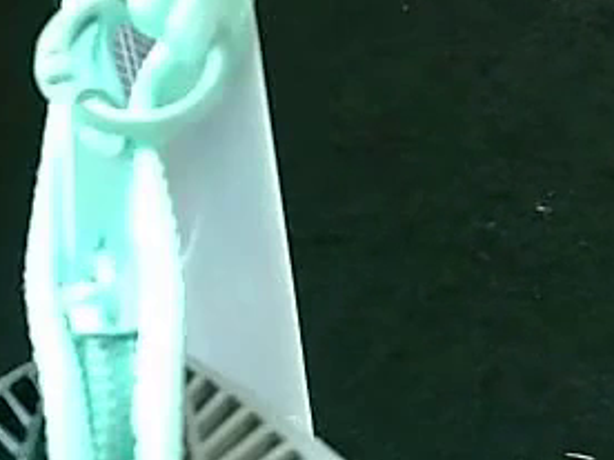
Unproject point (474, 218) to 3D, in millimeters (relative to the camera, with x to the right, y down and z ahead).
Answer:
(57, -4, 353)

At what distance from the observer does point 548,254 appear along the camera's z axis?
341 millimetres

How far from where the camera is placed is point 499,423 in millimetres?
323

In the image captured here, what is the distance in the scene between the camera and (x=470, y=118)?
36.9 cm

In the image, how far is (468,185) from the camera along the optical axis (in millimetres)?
359

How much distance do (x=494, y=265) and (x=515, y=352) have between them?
3.1cm

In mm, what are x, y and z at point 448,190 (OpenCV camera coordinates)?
(49, -14, 360)

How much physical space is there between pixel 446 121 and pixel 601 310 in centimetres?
8.8

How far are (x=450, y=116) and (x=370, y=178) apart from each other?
3.6cm

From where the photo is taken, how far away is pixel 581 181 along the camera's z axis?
34.9 centimetres

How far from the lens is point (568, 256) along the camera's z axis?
1.112 feet

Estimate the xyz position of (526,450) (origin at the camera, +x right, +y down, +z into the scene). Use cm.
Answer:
(6.6, 6.7, 31.8)

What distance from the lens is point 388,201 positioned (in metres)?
0.36

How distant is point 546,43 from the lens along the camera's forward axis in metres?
0.37

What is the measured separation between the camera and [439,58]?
1.256 ft

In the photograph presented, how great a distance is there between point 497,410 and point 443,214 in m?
0.07
